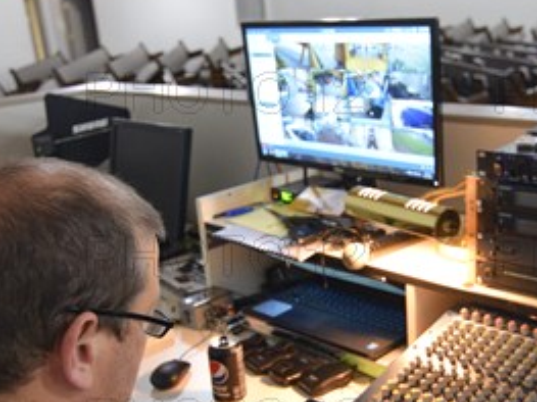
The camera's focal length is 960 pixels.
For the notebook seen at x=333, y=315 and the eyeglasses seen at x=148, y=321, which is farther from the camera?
the notebook
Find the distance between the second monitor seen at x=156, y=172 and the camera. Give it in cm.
about 228.9 cm
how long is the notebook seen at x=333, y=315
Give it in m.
about 0.309 m
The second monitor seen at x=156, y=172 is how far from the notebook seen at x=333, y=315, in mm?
about 672 mm
